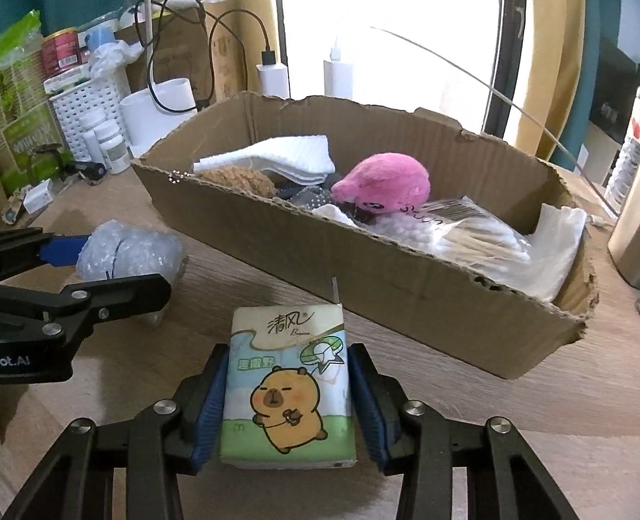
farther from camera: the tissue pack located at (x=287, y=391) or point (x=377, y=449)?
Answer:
the tissue pack located at (x=287, y=391)
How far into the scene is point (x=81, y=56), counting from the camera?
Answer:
22.0 cm
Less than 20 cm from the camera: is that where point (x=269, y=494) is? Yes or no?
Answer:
yes
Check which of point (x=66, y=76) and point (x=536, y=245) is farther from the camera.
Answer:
point (x=66, y=76)
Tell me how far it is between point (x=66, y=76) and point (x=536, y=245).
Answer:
49.6 cm
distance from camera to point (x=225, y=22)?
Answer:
33.9 cm
